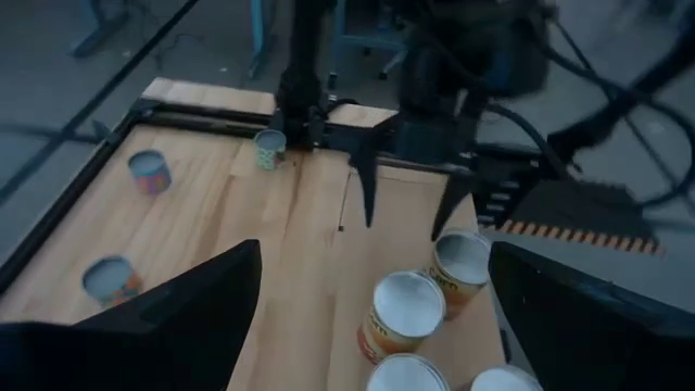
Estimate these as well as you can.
- In terms of distance from the camera, does pixel column 585, row 143 exceed pixel column 90, row 269? True or false?
- true
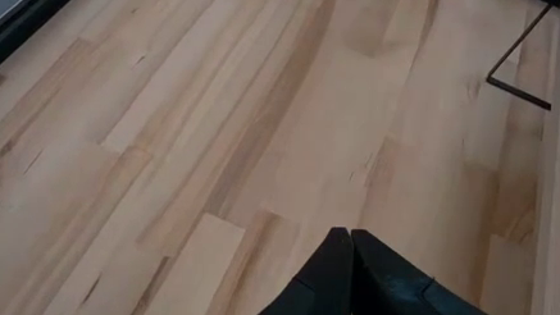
- In terms of distance from the camera, does pixel column 332, row 259 exceed pixel column 340, row 45? True or false?
- false
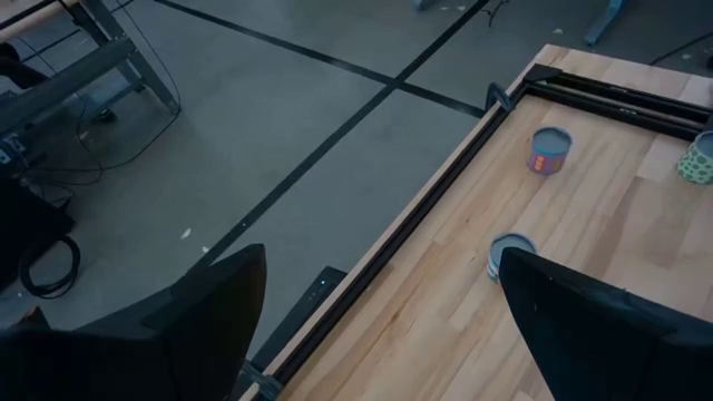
- In terms of distance from the camera, does pixel column 59, row 322 exceed pixel column 364, row 51? True or false?
- false
